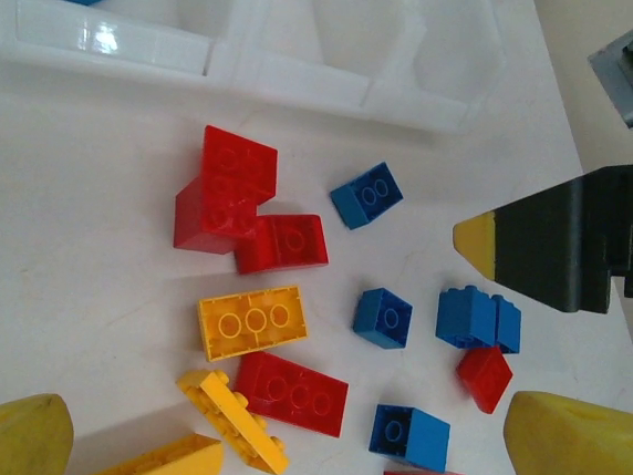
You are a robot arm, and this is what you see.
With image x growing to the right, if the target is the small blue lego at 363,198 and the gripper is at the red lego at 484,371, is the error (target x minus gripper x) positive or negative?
negative
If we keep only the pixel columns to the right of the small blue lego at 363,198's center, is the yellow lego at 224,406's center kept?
no
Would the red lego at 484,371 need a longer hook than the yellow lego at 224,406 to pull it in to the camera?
yes
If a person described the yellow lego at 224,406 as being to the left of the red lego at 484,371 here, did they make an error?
no
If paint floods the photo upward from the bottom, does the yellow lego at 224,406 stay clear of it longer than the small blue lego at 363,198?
no
